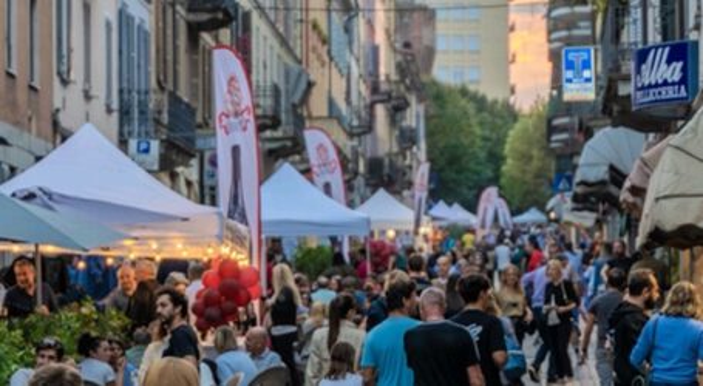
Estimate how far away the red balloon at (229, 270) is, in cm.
2009.4
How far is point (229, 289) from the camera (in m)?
19.078
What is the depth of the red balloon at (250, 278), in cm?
2038.3
